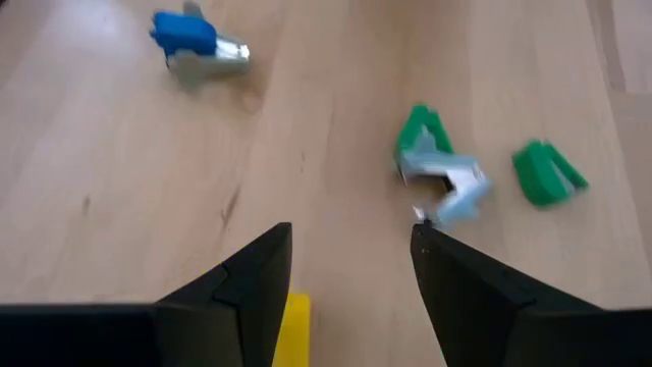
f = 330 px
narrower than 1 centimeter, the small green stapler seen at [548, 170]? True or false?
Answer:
false
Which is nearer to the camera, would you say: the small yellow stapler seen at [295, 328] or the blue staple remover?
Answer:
the small yellow stapler
